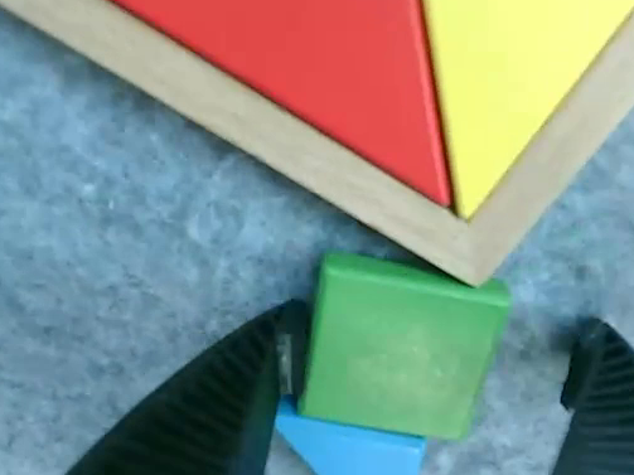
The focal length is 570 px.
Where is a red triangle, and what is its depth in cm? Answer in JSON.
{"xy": [299, 1], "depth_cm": 8.6}
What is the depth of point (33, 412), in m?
0.13
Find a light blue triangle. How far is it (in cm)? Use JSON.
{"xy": [369, 465], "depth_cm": 11.8}
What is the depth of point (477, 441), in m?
0.13
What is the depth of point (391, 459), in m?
0.12
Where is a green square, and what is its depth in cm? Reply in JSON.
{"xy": [403, 344], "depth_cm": 10.7}
